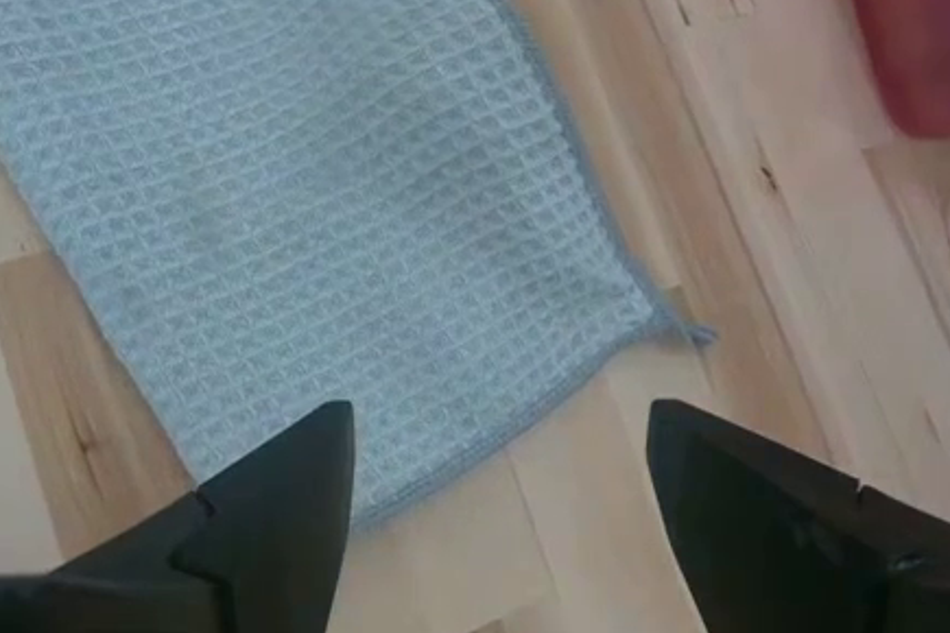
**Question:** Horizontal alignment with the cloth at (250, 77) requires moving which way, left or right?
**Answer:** Left.

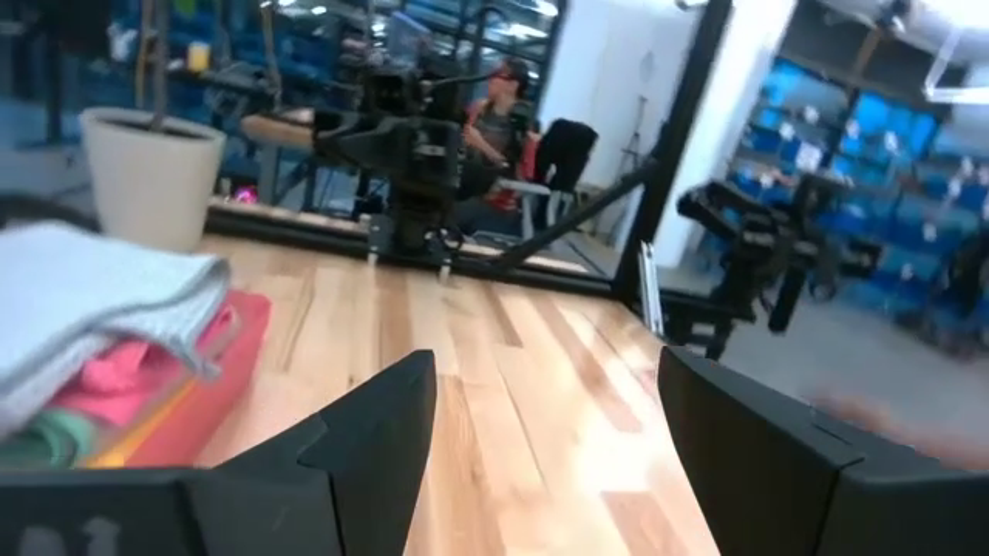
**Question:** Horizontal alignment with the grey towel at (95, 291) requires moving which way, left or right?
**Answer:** Left.

